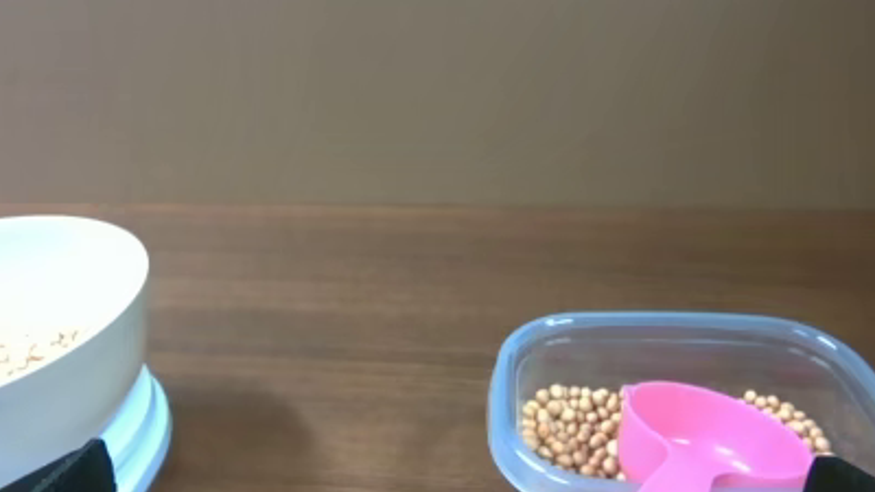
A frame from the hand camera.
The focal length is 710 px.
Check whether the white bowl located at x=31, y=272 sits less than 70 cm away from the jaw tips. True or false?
True.
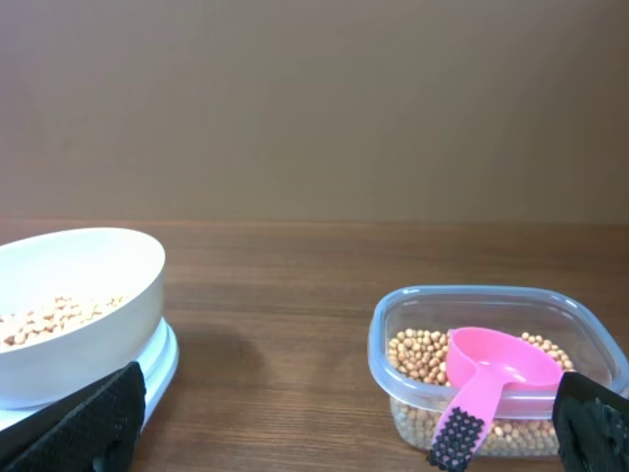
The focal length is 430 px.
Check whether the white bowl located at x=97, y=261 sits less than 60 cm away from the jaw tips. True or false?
True.
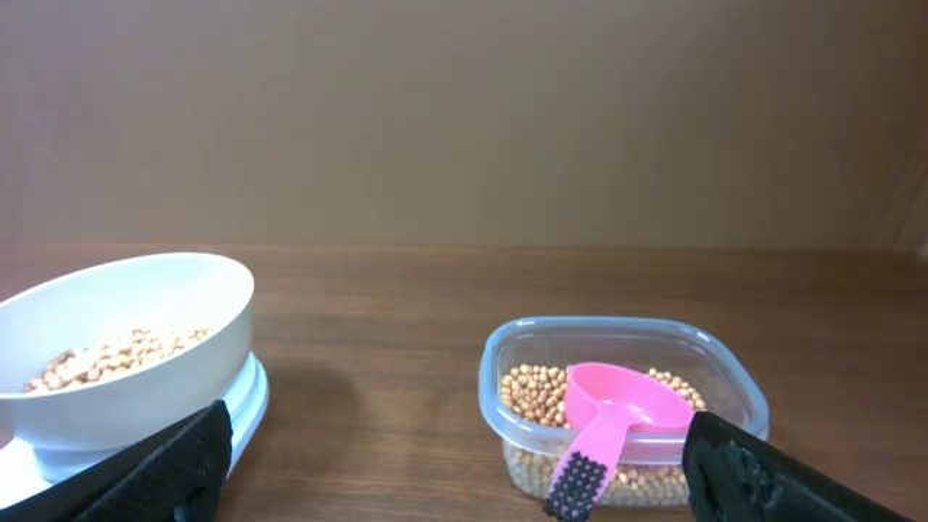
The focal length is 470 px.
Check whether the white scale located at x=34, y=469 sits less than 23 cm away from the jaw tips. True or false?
False.
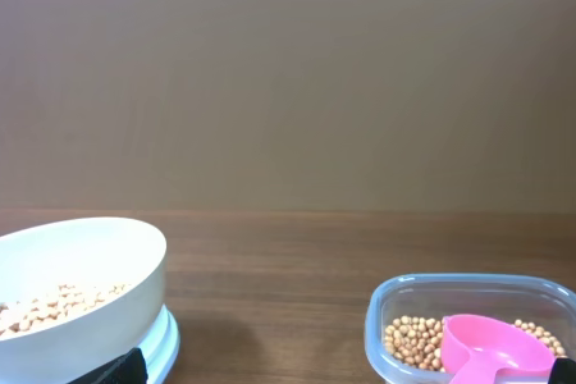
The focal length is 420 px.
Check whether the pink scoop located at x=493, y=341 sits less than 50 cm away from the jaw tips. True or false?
True.
